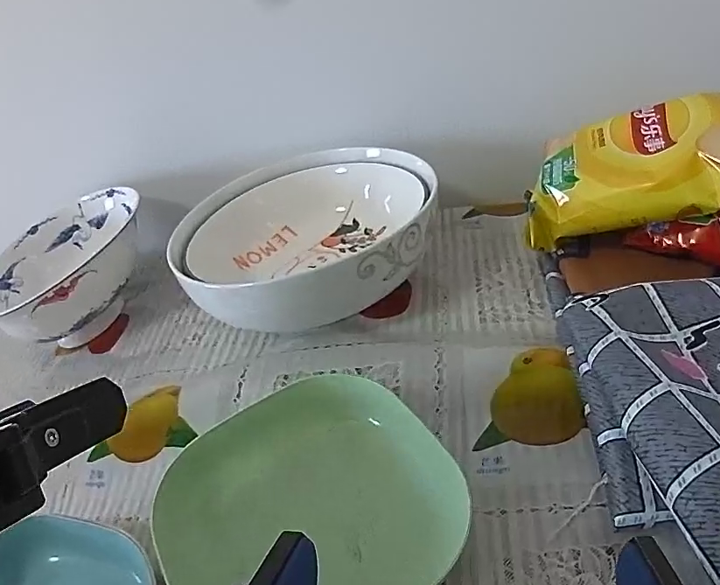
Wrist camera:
**How distant is the spot at pixel (61, 477) from the spot at pixel (318, 332)?
[1] 0.209 m
[2] 1.634 m
[3] 0.414 m
[4] 0.823 m**
[1]

**What depth would a depth sensor at the camera report for the spot at pixel (61, 477)?
[1] 0.316 m
[2] 0.477 m**
[1]

**The spot at pixel (379, 372) nearer to the lens than the spot at pixel (168, 129)?
[1] Yes
[2] No**
[1]

**I'm trying to tell which is farther from the camera, the spot at pixel (443, 400) or the spot at pixel (297, 2).
[1] the spot at pixel (297, 2)
[2] the spot at pixel (443, 400)**
[1]

**Tell me the distance from the viewpoint to the spot at pixel (318, 332).
[1] 0.370 m
[2] 0.105 m
[3] 0.056 m
[4] 0.197 m**
[1]

**Tell me if the spot at pixel (687, 471) is nearer to the camera than 0.3 m.
[1] No
[2] Yes**
[2]

